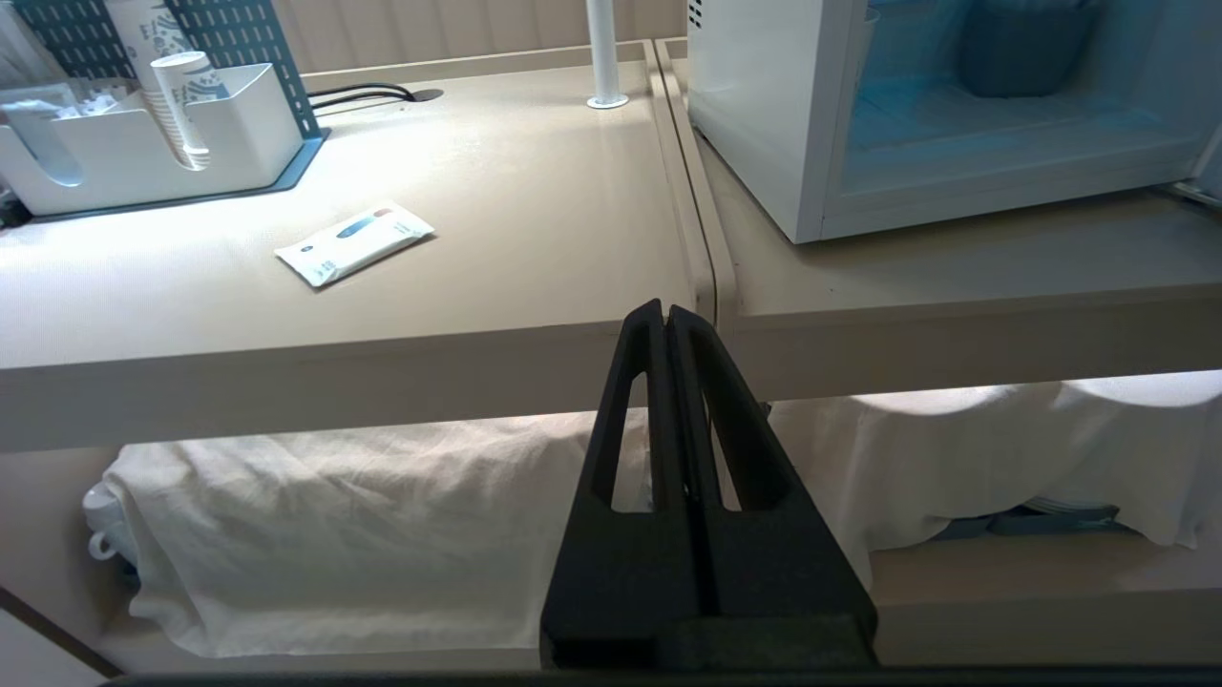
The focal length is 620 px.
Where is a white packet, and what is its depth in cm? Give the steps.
Pixel: (384, 230)
Endpoints: (295, 270), (416, 216)
Apparent size = sqrt((416 - 295)^2 + (270 - 216)^2) = 133 px
Physical size ≈ 12.0 cm
Depth = focal length * physical size / apparent size = 620 * 12.0 / 133 = 55.9 cm
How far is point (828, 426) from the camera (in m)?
0.78
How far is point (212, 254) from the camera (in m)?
0.61
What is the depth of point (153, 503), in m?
0.80
